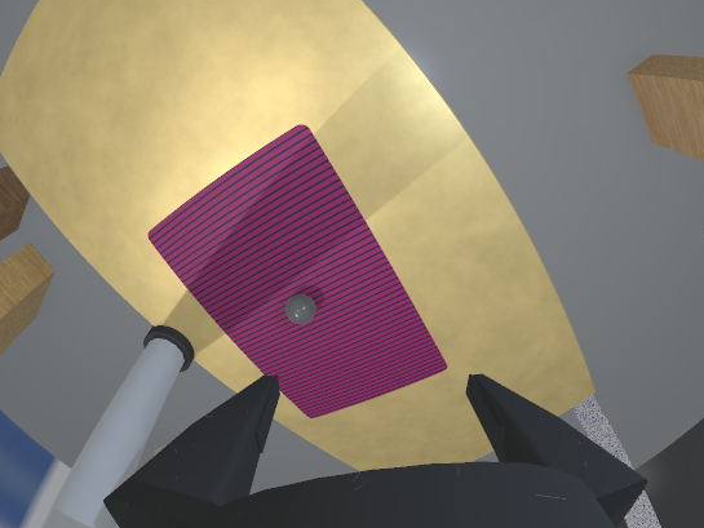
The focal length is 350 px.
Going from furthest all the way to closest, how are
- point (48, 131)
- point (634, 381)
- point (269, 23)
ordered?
1. point (634, 381)
2. point (48, 131)
3. point (269, 23)

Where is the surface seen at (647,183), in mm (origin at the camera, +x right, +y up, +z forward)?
(1329, 360, 1130)

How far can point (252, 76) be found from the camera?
0.34 m

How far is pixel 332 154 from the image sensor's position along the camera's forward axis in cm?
37.9

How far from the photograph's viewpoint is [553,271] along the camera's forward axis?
134.1cm

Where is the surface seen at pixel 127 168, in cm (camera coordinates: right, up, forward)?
(-29.7, 12.6, 38.0)

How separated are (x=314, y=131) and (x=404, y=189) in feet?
0.41

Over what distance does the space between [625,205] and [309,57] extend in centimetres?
152.2

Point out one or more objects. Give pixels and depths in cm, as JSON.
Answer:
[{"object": "ball", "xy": [300, 309], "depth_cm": 43.4}]

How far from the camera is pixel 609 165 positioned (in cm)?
111.0

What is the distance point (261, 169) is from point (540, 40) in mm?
1146

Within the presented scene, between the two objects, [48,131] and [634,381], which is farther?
[634,381]

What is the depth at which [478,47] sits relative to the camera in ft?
3.10

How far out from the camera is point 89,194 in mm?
394

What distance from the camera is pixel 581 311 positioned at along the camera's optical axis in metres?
1.45

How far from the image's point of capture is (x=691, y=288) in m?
1.39

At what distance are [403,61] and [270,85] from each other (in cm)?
14.8
